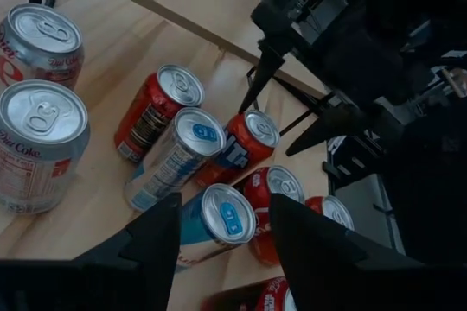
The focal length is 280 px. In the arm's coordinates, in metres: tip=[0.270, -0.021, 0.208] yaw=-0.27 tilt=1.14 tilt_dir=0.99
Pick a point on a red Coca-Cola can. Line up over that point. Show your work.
Red Coca-Cola can: pixel (264, 296)
Where the gripper would land: (80, 307)
Offset right in the picture ≈ 0.123 m
Offset up in the picture ≈ 0.004 m
Picture right, in the arm's axes = (cos(yaw), sin(yaw)) = (cos(-0.27), sin(-0.27)) = (0.964, -0.267)
Picture up, in the arm's axes = (-sin(yaw), cos(yaw)) = (0.267, 0.964)
Move = offset right · picture right + offset up · picture up = 0.123 · (0.964, -0.267) + 0.004 · (0.267, 0.964) = (0.120, -0.029) m
Target = tip + move = (0.270, -0.021) + (0.120, -0.029) = (0.390, -0.050) m
Distance to move = √(0.120² + (-0.029)²) = 0.123 m
Already lined up (within 0.02 m)? 0.123 ≥ 0.02, so no
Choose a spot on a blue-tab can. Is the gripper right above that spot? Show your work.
Blue-tab can: pixel (218, 218)
Where the gripper would land: (80, 307)
Offset right in the picture ≈ 0.056 m
Offset up in the picture ≈ 0.045 m
Picture right, in the arm's axes = (cos(yaw), sin(yaw)) = (cos(-0.27), sin(-0.27)) = (0.964, -0.267)
Picture up, in the arm's axes = (-sin(yaw), cos(yaw)) = (0.267, 0.964)
Move = offset right · picture right + offset up · picture up = 0.056 · (0.964, -0.267) + 0.045 · (0.267, 0.964) = (0.066, 0.028) m
Target = tip + move = (0.270, -0.021) + (0.066, 0.028) = (0.336, 0.007) m
Distance to move = √(0.066² + 0.028²) = 0.072 m
Lined up (within 0.02 m)? 0.072 ≥ 0.02, so no
